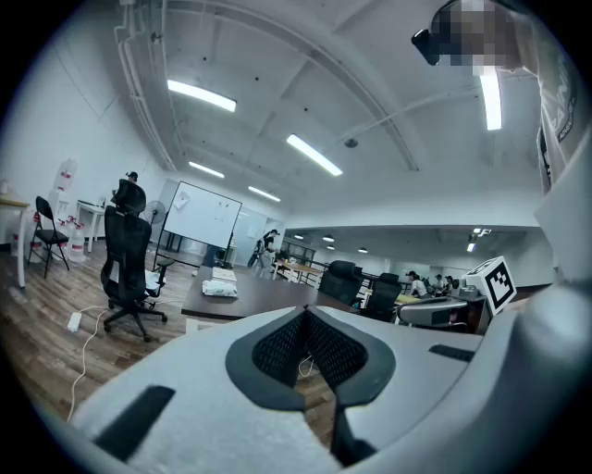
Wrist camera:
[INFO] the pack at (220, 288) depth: 67 centimetres
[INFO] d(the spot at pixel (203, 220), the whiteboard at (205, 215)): 10 centimetres
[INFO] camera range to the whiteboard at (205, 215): 216 centimetres
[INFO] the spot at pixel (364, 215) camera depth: 321 centimetres
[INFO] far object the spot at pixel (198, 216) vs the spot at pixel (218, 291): The spot at pixel (198, 216)
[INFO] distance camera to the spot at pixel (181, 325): 108 centimetres
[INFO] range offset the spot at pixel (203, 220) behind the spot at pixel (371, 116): 54 centimetres
